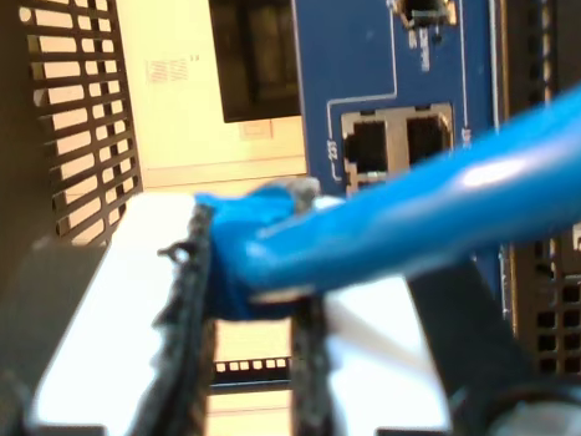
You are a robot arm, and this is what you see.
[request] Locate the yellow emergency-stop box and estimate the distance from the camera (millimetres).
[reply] Yellow emergency-stop box not found
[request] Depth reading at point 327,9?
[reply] 177 mm
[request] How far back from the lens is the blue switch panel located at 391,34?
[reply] 177 mm
